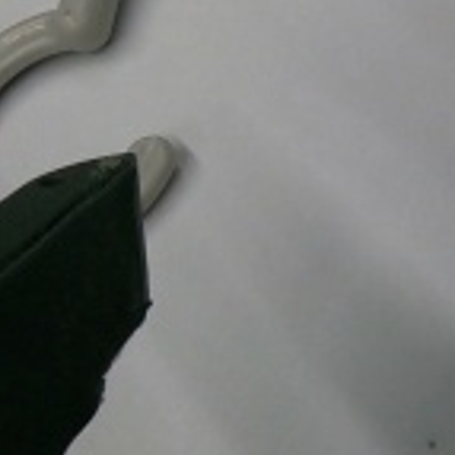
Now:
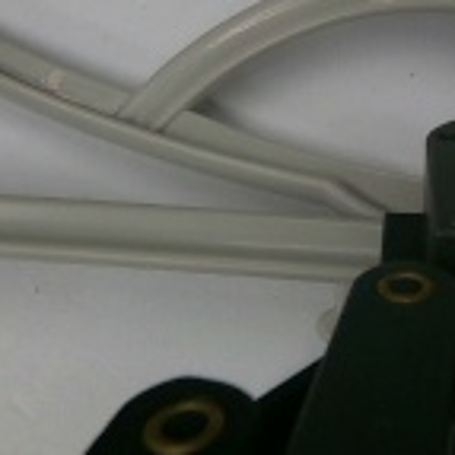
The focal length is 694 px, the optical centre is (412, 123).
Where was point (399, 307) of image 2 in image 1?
on the gripper
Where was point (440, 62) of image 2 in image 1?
out of view
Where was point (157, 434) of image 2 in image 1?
on the gripper
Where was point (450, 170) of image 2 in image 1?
on the gripper
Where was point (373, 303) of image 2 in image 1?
on the gripper
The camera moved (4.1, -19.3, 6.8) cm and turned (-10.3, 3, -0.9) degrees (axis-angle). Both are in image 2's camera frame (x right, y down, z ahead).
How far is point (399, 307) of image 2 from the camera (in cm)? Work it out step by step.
Match in image 1: it moves with the camera, so can't triangulate
Depth ≈ 6.7 cm
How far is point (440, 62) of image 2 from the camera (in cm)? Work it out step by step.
Match in image 1: out of view, so can't triangulate
Depth ≈ 14.1 cm
